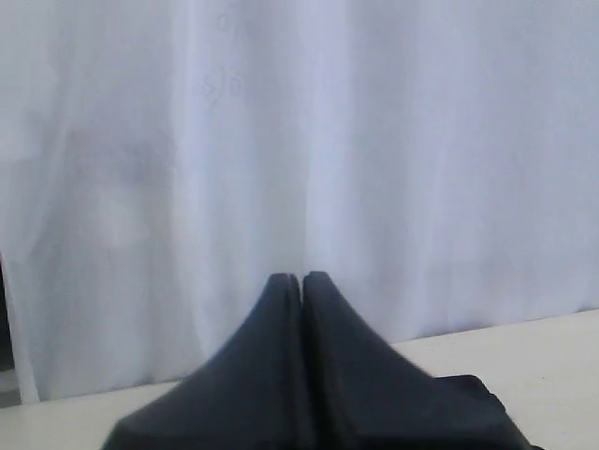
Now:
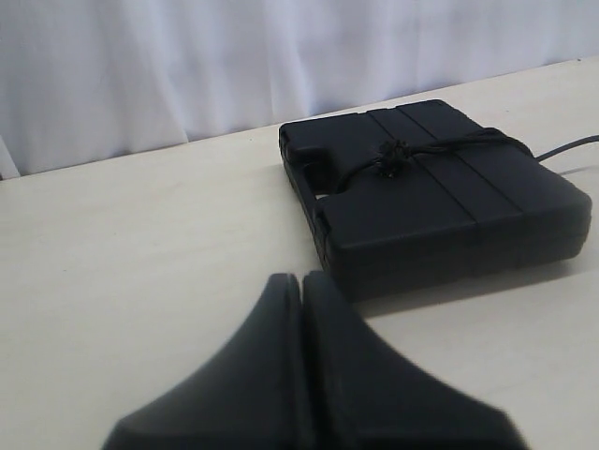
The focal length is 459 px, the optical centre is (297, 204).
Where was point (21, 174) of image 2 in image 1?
[40, 400]
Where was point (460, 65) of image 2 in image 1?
[491, 309]
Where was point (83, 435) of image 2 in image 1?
out of view
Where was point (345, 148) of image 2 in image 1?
out of view
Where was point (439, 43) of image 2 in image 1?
[471, 289]
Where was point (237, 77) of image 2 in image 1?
hidden
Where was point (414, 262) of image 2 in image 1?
out of view
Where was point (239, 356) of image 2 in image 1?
on the gripper
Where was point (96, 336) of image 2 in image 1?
out of view
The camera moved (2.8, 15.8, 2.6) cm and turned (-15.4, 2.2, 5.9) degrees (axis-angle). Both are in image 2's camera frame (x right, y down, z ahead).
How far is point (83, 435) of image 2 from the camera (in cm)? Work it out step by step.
Same point in image 1: out of view, so can't triangulate
Depth ≈ 29.4 cm
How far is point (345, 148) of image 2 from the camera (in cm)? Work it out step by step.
Same point in image 1: out of view, so can't triangulate
Depth ≈ 45.8 cm
